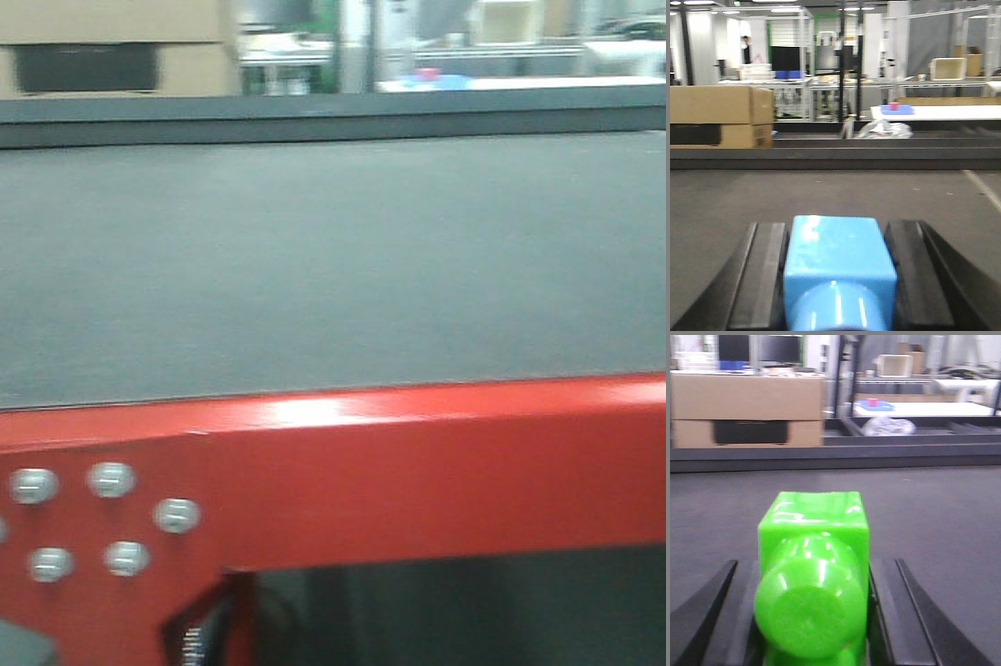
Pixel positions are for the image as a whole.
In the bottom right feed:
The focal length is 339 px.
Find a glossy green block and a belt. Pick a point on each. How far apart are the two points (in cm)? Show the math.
Glossy green block: pixel (813, 562), depth ≈ 9.0 cm
Belt: pixel (955, 521), depth ≈ 79.5 cm
Offset in the image plane ≈ 34.3 cm
Depth offset = 79.5 - 9.0 = 70.5 cm
Total distance = sqrt(offset in the image plane^2 + depth offset^2) = sqrt(34.3^2 + 70.5^2) = 78.4 cm
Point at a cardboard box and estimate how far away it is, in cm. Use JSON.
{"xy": [746, 407], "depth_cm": 100.3}
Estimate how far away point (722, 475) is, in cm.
102.1
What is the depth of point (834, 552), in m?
0.094
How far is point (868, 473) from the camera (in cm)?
106.7
